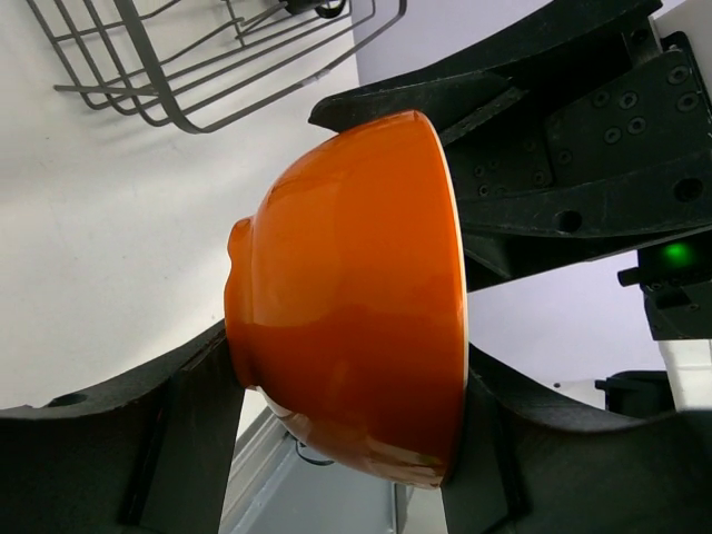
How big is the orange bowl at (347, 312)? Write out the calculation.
Actual span ~ 8.7 cm
Opposite edges: (336, 137), (353, 467)
Span in pixels = sqrt((353 - 336)**2 + (467 - 137)**2) = 330 px
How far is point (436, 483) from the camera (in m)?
0.106
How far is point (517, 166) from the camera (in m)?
0.181
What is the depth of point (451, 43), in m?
0.632
